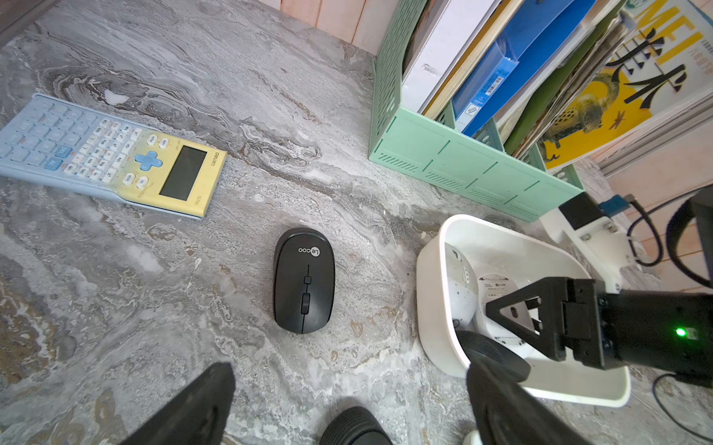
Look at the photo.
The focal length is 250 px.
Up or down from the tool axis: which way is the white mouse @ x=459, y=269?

Down

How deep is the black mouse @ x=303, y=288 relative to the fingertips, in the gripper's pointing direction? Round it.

11 cm

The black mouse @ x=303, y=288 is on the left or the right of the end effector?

Left

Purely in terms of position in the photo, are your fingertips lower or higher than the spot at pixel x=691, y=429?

Higher

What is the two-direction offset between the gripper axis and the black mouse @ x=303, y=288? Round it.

Left by 4 cm, down by 6 cm

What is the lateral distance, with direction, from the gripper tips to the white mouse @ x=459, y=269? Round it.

Right by 12 cm

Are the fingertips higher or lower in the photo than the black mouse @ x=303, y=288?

Lower

